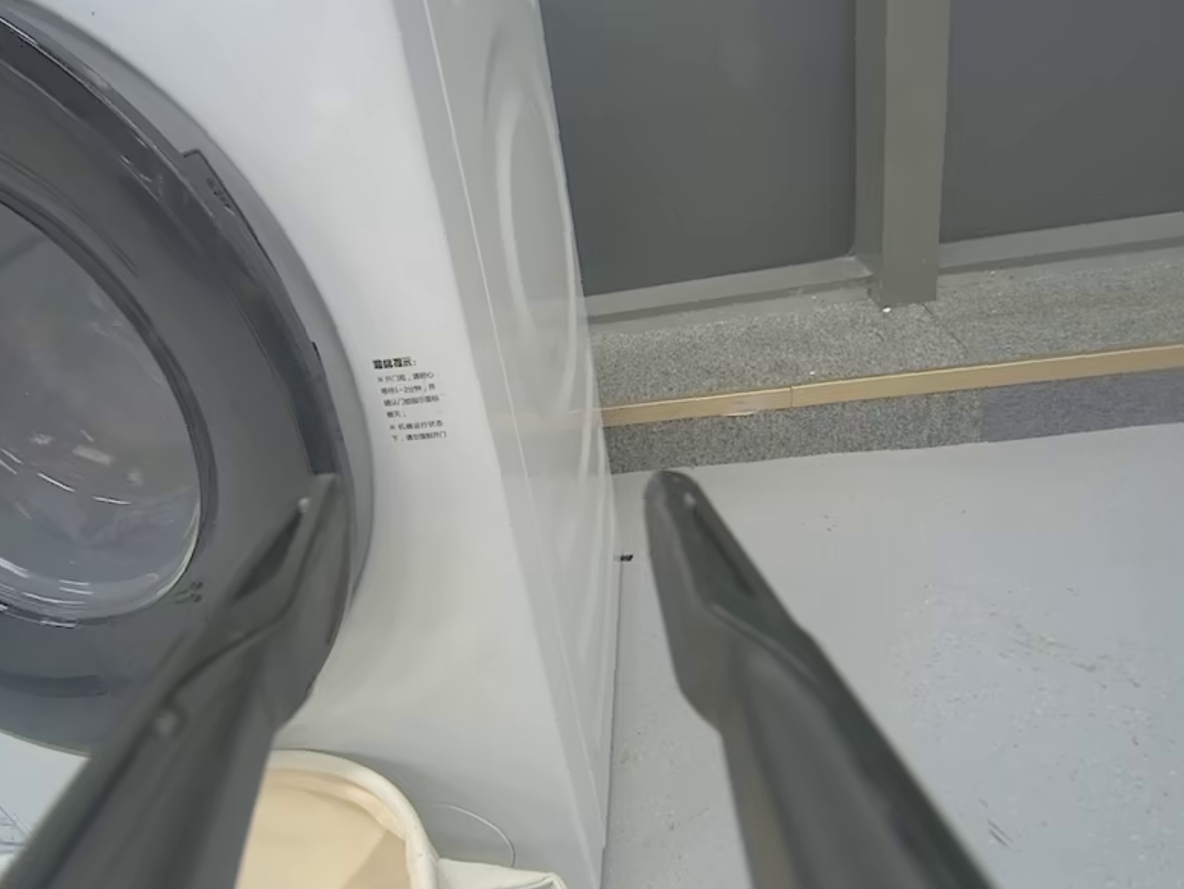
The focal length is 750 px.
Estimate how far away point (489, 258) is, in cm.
43.1
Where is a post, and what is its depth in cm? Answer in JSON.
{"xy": [895, 72], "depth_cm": 108.7}
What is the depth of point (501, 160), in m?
0.491
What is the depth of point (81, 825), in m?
0.060
